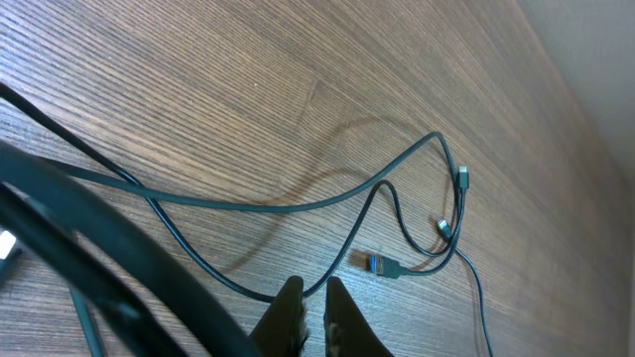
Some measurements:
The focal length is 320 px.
the point at (557, 66) depth = 49.4 cm
the point at (468, 130) depth = 33.6 cm
the point at (236, 76) depth = 18.8 cm
the point at (619, 128) depth = 59.2 cm
